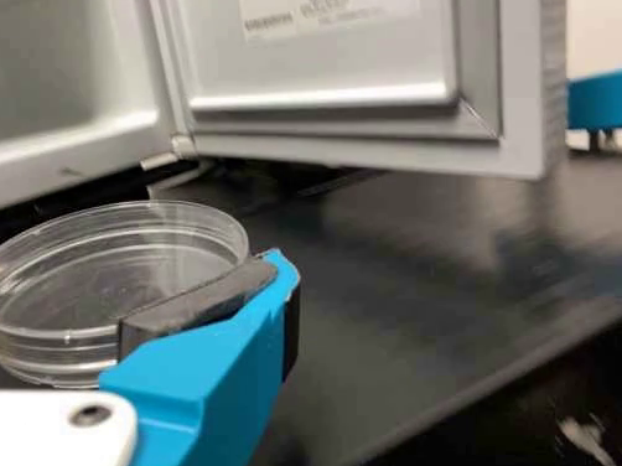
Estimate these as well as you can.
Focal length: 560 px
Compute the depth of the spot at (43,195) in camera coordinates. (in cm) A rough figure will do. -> approximately 42 cm
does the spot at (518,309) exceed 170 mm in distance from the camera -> yes
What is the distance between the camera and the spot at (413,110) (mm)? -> approximately 298 mm
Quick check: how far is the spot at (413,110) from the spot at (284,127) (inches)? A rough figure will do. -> approximately 4 in
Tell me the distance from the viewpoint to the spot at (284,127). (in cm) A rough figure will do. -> approximately 39 cm
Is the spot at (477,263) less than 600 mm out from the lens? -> yes
